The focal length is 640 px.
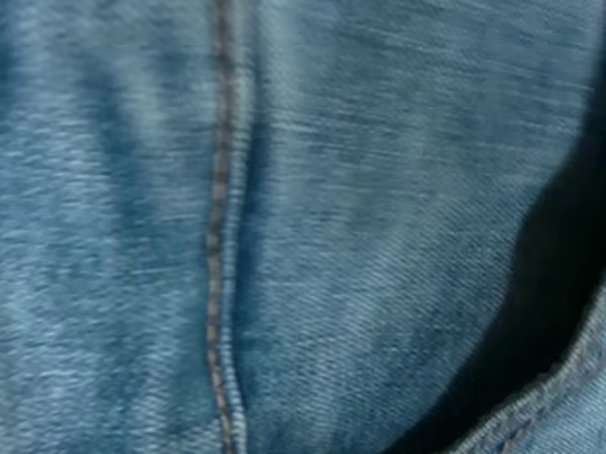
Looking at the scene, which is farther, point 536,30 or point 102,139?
point 536,30

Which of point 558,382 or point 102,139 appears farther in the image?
point 558,382

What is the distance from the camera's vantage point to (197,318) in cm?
8.9

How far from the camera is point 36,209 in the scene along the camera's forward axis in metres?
0.080

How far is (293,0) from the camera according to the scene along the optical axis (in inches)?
3.49

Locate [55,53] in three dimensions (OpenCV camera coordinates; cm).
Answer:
(-2.9, -2.0, 7.9)

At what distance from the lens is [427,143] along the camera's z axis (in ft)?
0.330

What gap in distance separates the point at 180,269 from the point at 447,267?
0.044 m

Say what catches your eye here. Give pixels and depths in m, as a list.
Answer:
- jeans (30, 213): 0.080 m

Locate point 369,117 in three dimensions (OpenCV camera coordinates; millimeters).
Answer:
(10, -16, 96)

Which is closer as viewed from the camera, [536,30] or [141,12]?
[141,12]

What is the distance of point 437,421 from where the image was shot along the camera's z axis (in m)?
0.104

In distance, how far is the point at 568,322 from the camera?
0.365ft

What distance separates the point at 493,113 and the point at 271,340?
0.052 metres

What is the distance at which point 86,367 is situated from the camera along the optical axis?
84 mm

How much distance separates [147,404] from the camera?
8.7 centimetres

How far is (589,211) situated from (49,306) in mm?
89

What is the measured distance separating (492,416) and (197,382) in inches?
2.05
